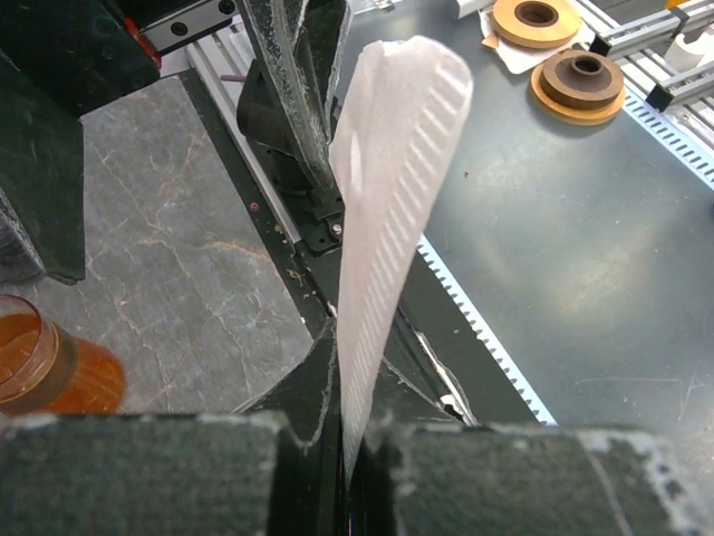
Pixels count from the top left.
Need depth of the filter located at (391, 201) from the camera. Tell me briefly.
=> 7.3 cm, roughly.
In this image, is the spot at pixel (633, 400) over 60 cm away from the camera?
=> No
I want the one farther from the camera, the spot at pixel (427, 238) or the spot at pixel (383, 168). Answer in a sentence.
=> The more distant is the spot at pixel (427, 238).
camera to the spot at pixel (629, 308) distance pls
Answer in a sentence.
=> Its depth is about 48.2 cm.
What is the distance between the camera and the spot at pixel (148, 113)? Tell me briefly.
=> Maybe 60.6 cm.
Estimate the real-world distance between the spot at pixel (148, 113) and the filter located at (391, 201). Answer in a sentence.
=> The distance is about 62.5 cm.
